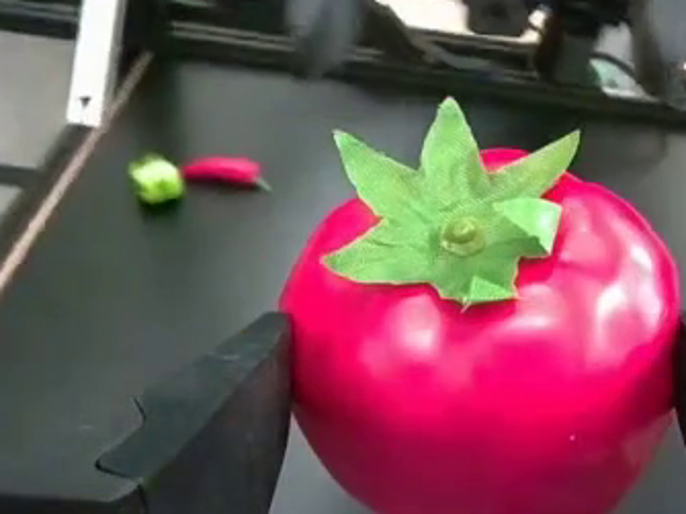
For this image, determine the depth of the surface at (x=455, y=461).
93 millimeters
Identify whichever of the surface at (x=130, y=27) and the surface at (x=199, y=168) lies farther from the camera.
the surface at (x=130, y=27)
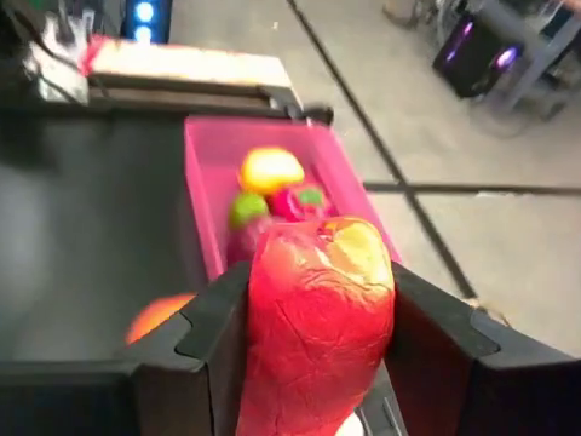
For this image, determine the depth of the surface at (x=425, y=32).
3634 millimeters
Identify whichever of the surface at (x=433, y=195) and the surface at (x=154, y=291) lies farther from the camera.
the surface at (x=433, y=195)
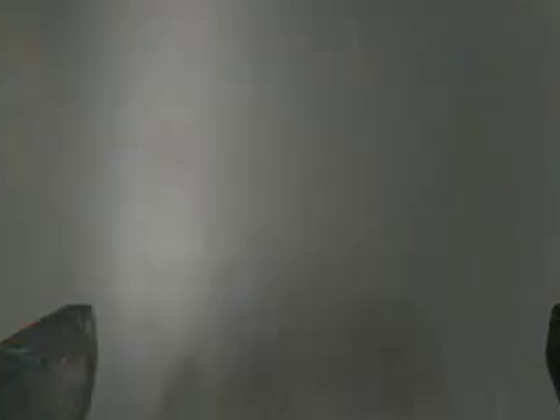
For this image, determine the depth of the surface at (x=423, y=306).
212 millimeters
Identify whichever of the surface at (x=7, y=359) and the surface at (x=463, y=251) lies farther from the camera.
the surface at (x=463, y=251)
